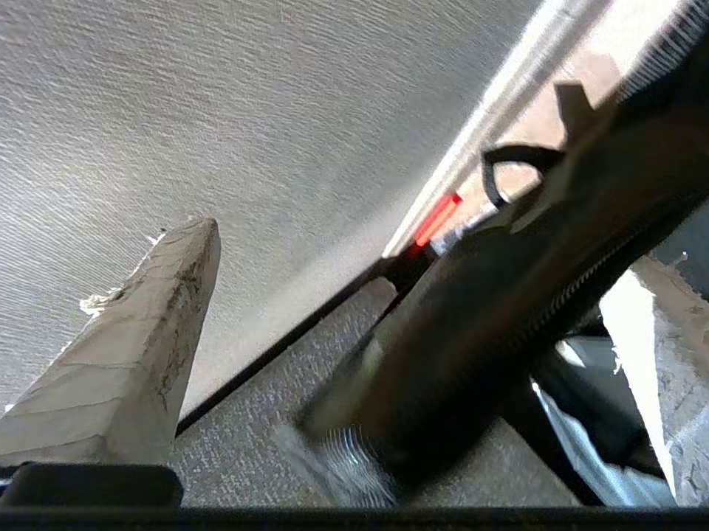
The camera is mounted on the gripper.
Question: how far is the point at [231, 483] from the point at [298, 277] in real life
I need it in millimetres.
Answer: 349 millimetres

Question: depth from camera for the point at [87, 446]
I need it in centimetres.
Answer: 6.4 centimetres

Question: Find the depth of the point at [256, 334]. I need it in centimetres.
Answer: 51.9 centimetres

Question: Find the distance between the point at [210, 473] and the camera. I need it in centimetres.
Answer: 61.5 centimetres

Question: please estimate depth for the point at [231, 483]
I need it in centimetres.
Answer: 61.2 centimetres

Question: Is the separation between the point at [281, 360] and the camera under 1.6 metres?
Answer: Yep

